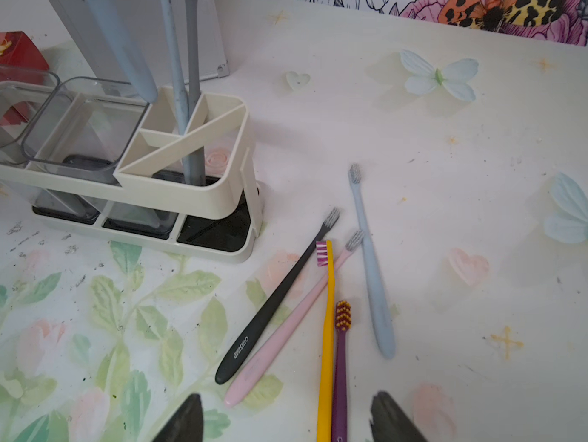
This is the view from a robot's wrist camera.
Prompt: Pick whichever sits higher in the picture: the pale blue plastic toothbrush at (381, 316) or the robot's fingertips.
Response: the pale blue plastic toothbrush at (381, 316)

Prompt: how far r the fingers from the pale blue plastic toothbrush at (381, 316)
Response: 17.6 cm

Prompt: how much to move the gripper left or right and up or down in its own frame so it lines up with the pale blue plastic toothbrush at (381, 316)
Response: 8.1 cm to the right; 7.8 cm down

